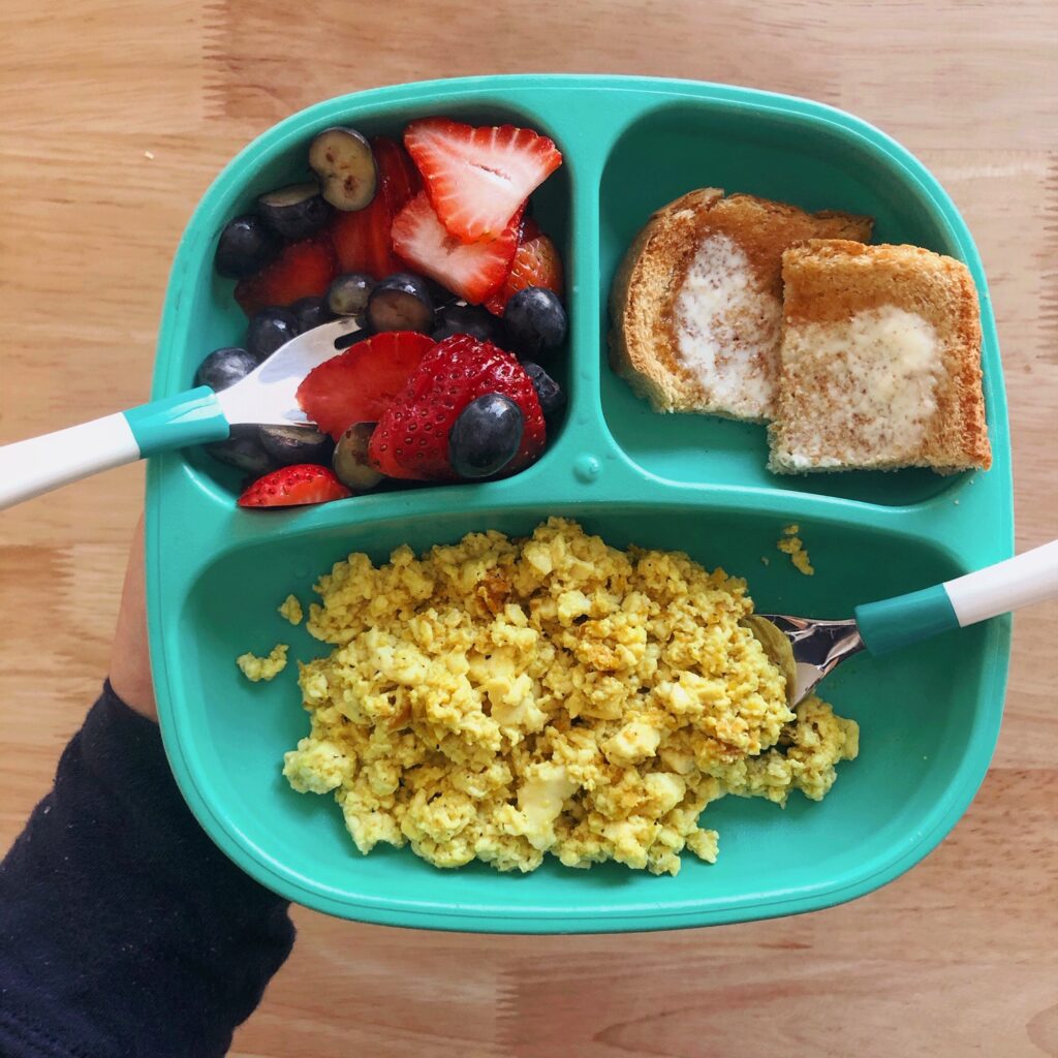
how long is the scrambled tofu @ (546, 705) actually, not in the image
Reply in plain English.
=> The overall length of the scrambled tofu @ (546, 705) works out to 12cm.
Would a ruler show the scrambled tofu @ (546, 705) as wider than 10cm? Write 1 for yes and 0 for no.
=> 0
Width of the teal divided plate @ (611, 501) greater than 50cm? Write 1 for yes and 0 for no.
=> 0
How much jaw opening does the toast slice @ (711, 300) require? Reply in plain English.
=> For the toast slice @ (711, 300), the width is 5cm.
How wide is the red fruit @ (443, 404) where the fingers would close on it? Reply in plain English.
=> For the red fruit @ (443, 404), the width is 3cm.
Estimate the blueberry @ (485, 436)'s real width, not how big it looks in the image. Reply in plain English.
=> The physical width of the blueberry @ (485, 436) comes out to 2cm.
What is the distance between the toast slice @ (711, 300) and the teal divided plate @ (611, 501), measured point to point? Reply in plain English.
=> Measured point to point, the toast slice @ (711, 300) and the teal divided plate @ (611, 501) are 5cm apart.
